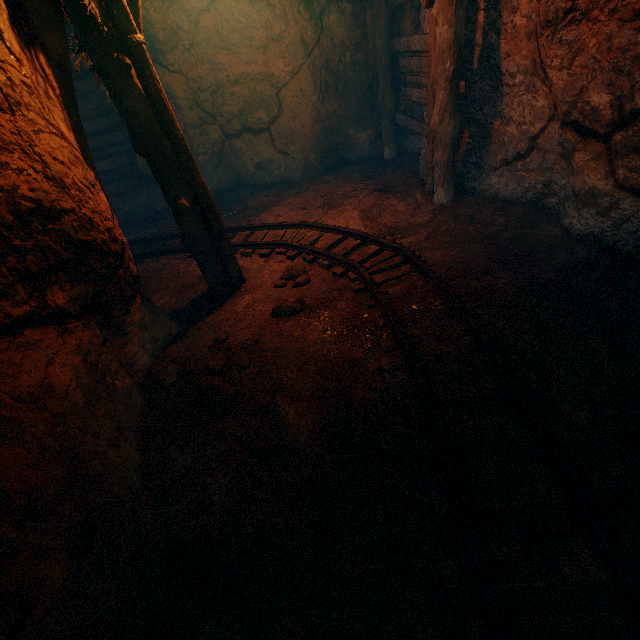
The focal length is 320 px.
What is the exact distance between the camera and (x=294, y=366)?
11.2 feet

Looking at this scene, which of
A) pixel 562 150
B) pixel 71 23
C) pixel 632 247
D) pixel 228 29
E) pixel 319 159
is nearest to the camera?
pixel 71 23

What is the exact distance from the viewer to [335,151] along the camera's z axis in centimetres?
850

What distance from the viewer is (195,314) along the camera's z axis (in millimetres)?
4766

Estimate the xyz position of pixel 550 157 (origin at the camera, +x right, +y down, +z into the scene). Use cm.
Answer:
(319, -225, 443)

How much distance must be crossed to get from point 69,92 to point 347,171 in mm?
6139

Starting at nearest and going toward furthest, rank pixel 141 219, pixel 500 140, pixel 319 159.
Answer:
pixel 500 140, pixel 319 159, pixel 141 219

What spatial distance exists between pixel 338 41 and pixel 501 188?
17.2ft

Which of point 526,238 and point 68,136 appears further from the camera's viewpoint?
point 526,238

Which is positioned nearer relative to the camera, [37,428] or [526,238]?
[37,428]

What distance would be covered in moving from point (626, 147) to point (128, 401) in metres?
5.61

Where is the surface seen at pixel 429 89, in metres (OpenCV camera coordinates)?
(1.79, -3.76, 5.23)

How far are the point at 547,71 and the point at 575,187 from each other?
140cm

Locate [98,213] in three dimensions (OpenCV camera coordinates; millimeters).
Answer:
(-2047, -984, 2957)

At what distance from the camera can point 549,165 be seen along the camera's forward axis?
14.7ft

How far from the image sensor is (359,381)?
319 cm

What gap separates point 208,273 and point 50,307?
7.30 ft

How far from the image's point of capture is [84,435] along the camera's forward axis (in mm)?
2434

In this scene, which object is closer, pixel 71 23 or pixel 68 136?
pixel 68 136

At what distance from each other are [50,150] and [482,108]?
586 centimetres

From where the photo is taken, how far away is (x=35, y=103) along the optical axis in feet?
8.02

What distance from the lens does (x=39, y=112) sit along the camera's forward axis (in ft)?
8.09

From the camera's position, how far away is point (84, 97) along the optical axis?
7.20 meters
